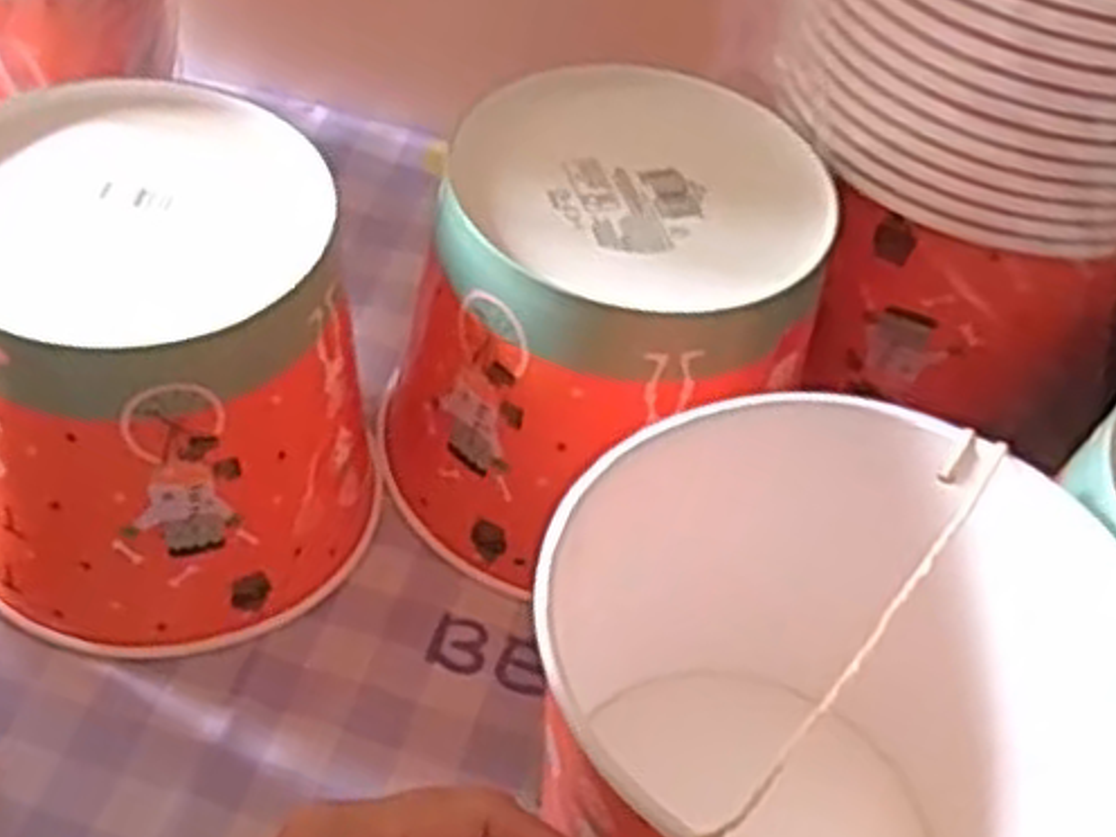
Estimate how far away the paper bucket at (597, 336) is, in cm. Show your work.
Opposite edges: (524, 79), (524, 596)
Actual size ≈ 18.9 cm
Size in the image = 596 - 79 = 517 px
Focal length ≈ 1350 px
Distance from the camera = focal length × actual size / size in the image = 1350 × 18.9 / 517 = 49.4 cm
